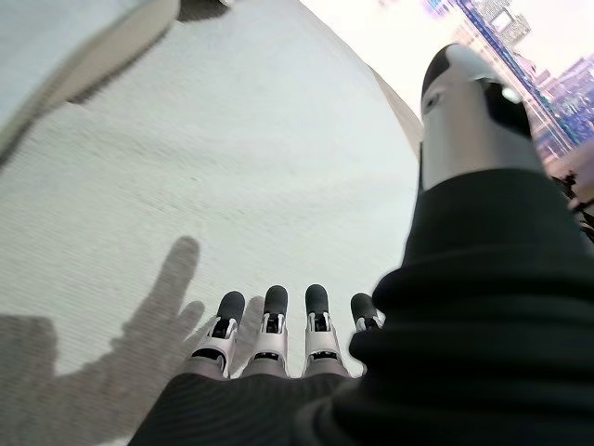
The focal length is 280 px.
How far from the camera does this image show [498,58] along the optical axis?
54.03 inches

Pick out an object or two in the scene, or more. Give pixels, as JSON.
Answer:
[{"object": "sheet", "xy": [186, 139]}]
